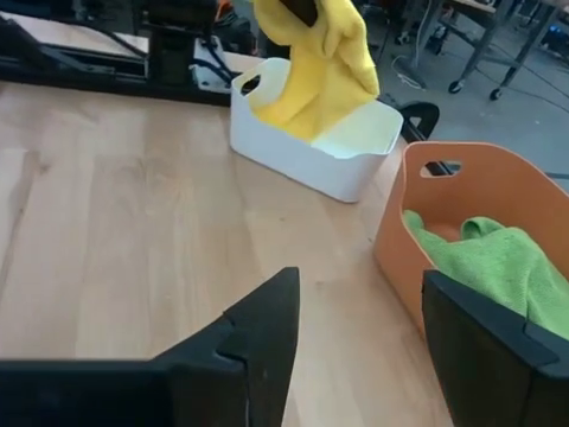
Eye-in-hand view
### Placing a thin print of this photo face down on a lightbox and looking down through the paper, which side would the green towel at pixel (494, 261) appear on: left or right?
Left

### Which way must the camera pan, right or left, for the green towel at pixel (494, 261) to leave the frame without ever passing the middle?
Left

